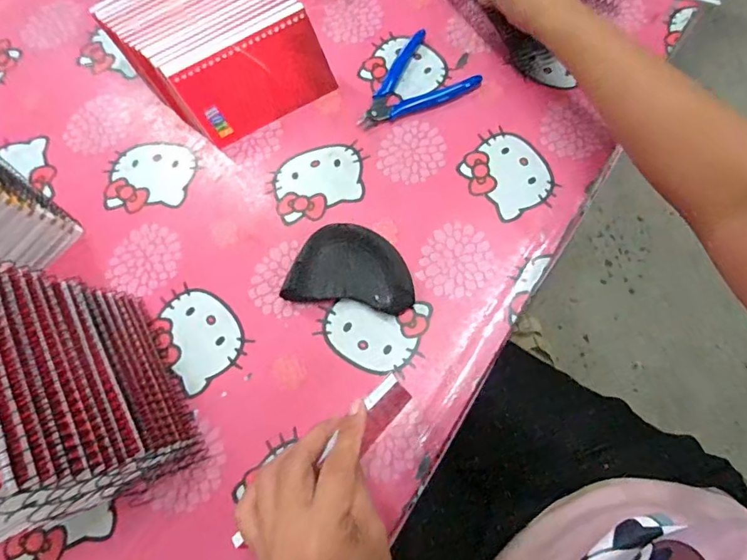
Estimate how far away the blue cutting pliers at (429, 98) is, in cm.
47.7
